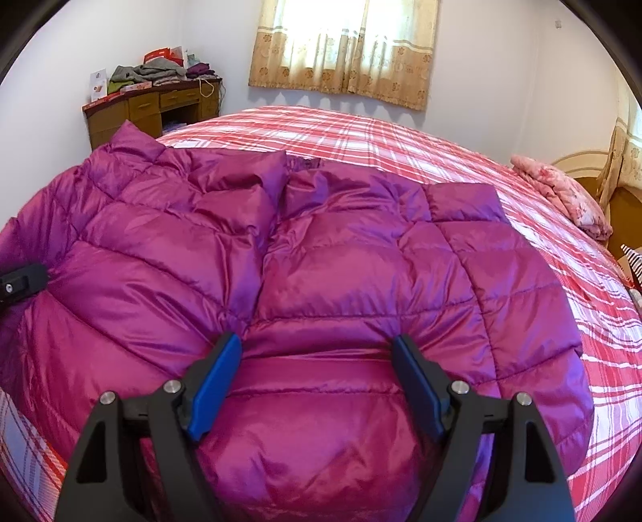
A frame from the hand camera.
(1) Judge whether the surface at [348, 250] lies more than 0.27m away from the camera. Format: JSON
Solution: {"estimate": false}
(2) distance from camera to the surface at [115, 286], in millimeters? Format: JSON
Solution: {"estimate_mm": 92}
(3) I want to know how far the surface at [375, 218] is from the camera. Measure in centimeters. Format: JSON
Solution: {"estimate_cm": 16.0}
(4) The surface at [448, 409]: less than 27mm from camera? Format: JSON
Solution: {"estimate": false}
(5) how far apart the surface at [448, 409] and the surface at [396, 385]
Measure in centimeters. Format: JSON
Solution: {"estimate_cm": 3.5}
